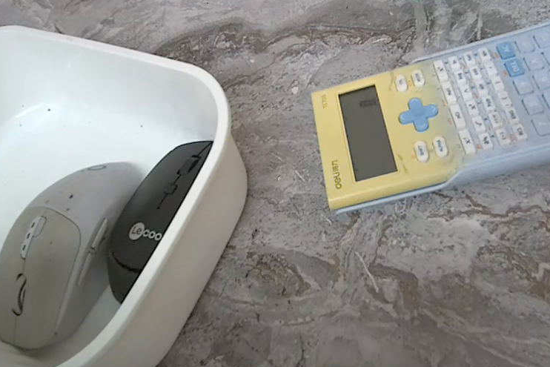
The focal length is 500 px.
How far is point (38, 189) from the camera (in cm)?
34.7
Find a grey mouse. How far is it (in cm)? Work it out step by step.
Pixel: (51, 269)
Edge pixels: (8, 235), (105, 266)
Size in pixels = √((105 − 8)² + (266 − 235)²) = 102 px
Real size ≈ 5.9 cm
Distance = focal length × real size / size in pixels = 500 × 5.9 / 102 = 28.9 cm
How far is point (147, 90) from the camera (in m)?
0.312
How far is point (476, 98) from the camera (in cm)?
28.0
